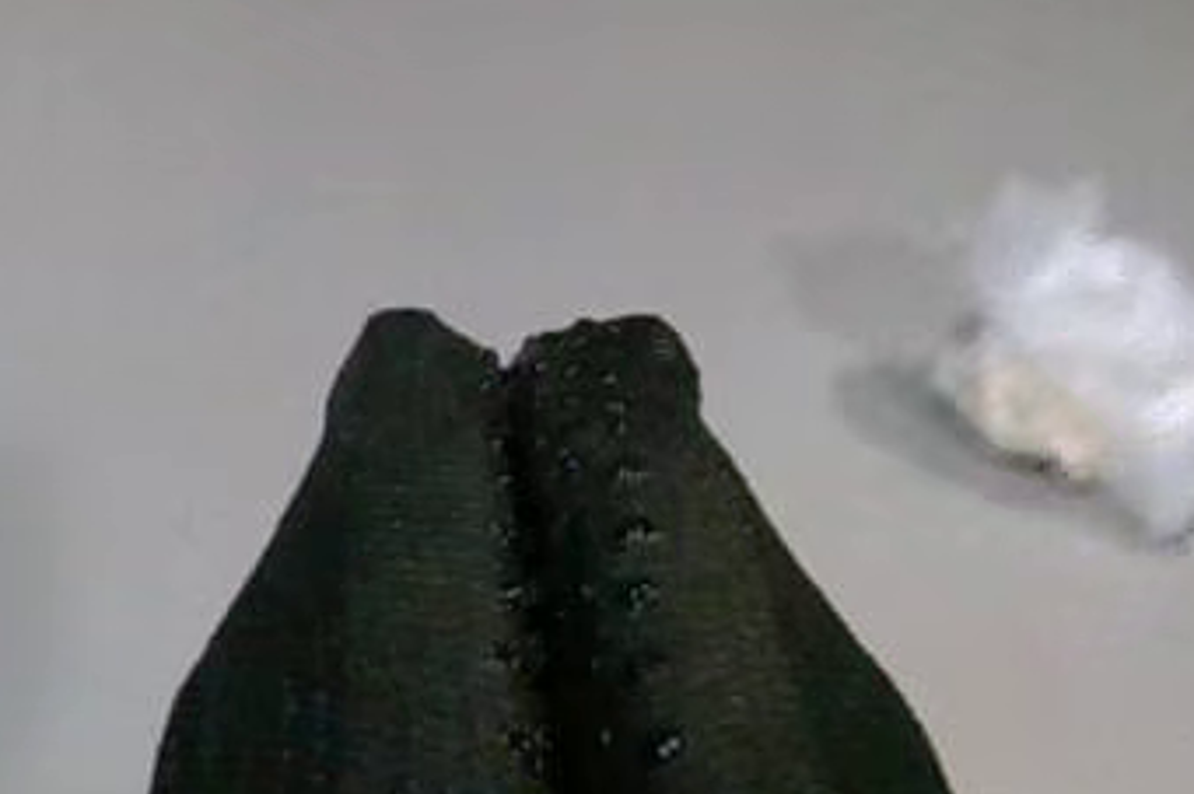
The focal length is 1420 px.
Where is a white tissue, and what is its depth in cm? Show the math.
Location: (1083, 355)
Edge pixels: (1044, 462), (1164, 253)
Apparent size = √((1164 - 1044)² + (462 - 253)²) = 241 px
Actual size ≈ 4.3 cm
Depth = focal length · actual size / apparent size = 1420 · 4.3 / 241 = 25.3 cm
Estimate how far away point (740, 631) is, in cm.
6.6
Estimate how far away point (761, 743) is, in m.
0.061
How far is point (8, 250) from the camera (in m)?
0.305
